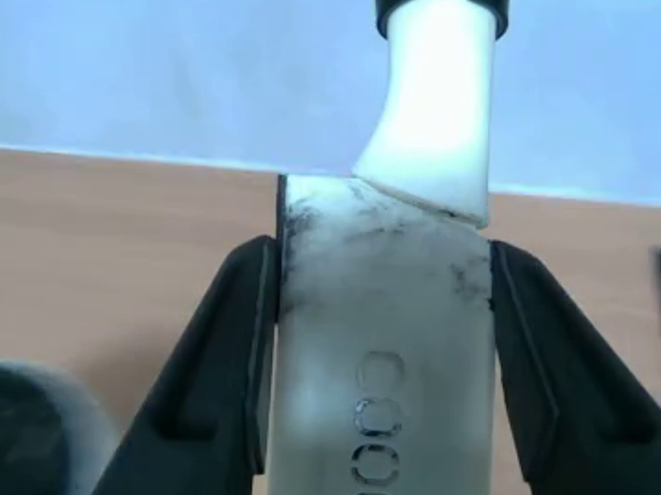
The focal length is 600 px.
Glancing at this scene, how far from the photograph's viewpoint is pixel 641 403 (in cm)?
8.5

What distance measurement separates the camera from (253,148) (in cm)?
73.7

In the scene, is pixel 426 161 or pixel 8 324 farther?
pixel 8 324

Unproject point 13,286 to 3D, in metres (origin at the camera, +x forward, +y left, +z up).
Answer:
(0.671, 0.353, -0.043)

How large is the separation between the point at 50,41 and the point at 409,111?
69.5 cm

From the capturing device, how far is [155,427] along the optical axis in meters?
0.083

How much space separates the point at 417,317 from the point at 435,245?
0.62 inches

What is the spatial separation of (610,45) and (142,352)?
522 mm

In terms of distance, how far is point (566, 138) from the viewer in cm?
62.7

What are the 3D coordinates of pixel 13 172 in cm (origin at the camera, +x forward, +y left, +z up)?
(84.2, 43.9, 10.4)

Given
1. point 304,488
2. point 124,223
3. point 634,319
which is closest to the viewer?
point 304,488

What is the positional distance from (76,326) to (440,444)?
1.876 ft

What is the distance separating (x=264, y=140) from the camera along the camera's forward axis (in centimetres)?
72.4

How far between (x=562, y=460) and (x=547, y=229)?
0.614 metres

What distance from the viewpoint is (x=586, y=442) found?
7.9 cm

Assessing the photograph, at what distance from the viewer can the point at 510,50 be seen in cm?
57.6

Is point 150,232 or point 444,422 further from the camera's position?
point 150,232

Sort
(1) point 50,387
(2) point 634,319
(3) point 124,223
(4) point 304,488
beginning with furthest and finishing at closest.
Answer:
(3) point 124,223 > (2) point 634,319 > (1) point 50,387 > (4) point 304,488

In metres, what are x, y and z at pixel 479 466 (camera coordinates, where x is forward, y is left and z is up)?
(0.117, -0.029, -0.043)

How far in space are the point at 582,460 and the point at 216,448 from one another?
4.9cm

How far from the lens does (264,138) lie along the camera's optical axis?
72.2cm

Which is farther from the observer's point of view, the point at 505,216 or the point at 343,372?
the point at 505,216

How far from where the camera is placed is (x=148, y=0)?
63.7 centimetres
